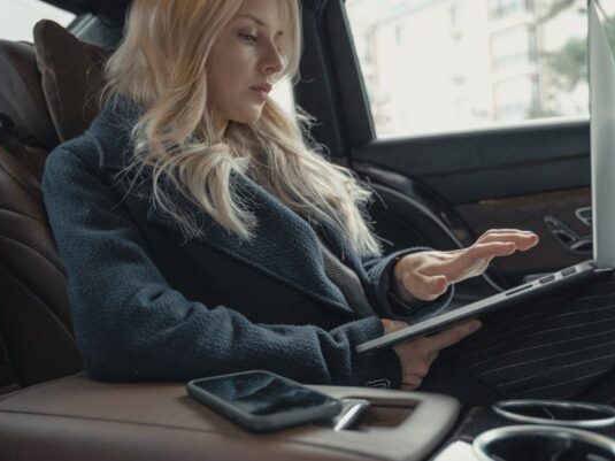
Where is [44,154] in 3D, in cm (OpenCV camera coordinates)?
(-44, -13, 146)

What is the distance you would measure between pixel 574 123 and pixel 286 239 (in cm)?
97

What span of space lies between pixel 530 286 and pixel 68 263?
576 millimetres

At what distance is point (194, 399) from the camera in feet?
2.89

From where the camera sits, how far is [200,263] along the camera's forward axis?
4.12 ft

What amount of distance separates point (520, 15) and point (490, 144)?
0.45 m

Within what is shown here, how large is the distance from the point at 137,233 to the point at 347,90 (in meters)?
1.11

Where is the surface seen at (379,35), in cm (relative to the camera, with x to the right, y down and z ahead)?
(19, -50, 224)

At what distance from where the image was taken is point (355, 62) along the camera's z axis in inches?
86.5

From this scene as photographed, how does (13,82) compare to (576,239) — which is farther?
(576,239)

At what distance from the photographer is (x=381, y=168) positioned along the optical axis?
6.93ft

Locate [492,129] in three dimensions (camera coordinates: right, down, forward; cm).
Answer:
(43, -24, 203)

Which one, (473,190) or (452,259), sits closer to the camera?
(452,259)

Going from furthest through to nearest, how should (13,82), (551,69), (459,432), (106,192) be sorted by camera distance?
(551,69)
(13,82)
(106,192)
(459,432)

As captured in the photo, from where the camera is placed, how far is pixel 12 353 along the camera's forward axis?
137 cm

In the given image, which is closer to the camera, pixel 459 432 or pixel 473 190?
pixel 459 432

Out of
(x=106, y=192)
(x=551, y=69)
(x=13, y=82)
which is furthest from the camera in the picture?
(x=551, y=69)

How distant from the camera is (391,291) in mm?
1413

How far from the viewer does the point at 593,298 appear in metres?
1.12

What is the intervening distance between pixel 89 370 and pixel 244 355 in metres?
0.20

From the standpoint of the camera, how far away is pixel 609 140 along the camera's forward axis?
1.11m

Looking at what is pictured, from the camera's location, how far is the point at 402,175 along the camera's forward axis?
2.08m

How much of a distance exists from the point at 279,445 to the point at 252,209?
2.00 feet
